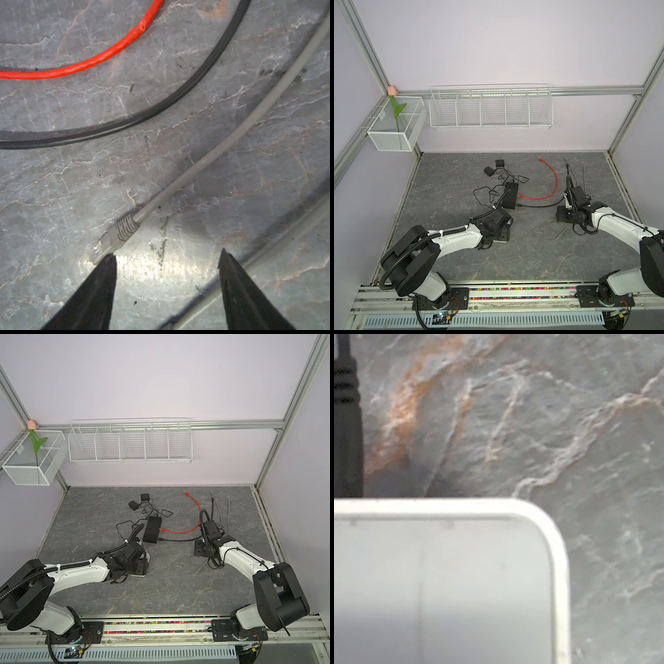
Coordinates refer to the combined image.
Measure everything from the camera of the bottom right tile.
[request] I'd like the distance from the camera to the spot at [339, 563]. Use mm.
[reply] 71 mm or so.
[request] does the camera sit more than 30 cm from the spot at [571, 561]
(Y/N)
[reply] N
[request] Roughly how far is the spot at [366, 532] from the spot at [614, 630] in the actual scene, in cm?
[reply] I'd say 8.1 cm.
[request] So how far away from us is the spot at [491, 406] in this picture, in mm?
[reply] It's about 120 mm away.
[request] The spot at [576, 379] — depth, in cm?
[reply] 13.0 cm from the camera.
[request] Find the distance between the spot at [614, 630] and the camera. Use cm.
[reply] I'd say 13.1 cm.
